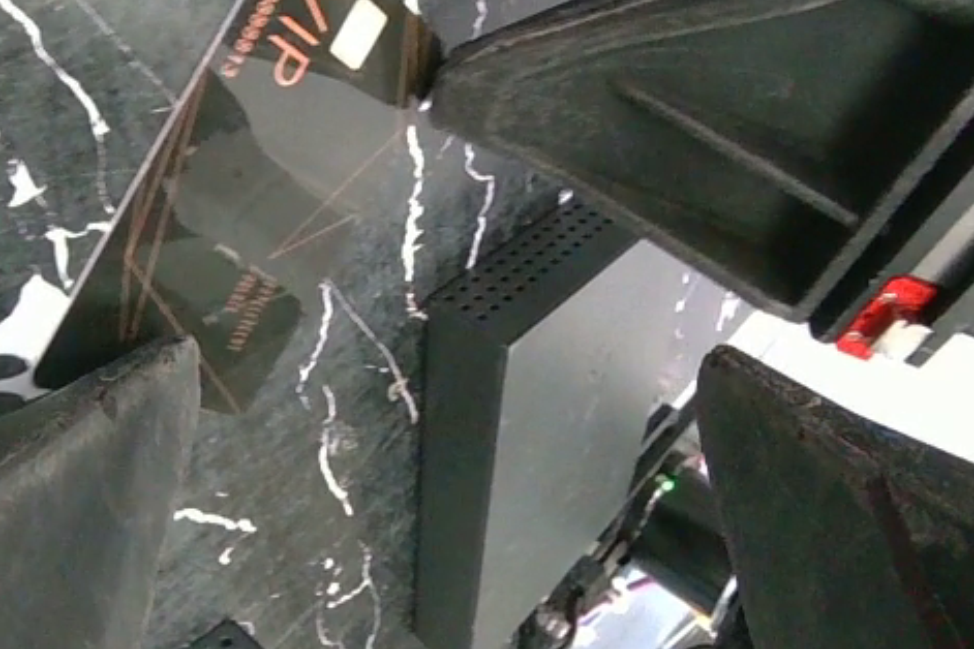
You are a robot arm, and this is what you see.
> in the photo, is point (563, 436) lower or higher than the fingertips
Lower.
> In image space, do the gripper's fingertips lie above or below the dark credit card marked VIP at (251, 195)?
Below.
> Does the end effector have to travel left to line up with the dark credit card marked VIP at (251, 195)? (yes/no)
yes
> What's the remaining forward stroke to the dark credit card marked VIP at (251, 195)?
About 0.026 meters.
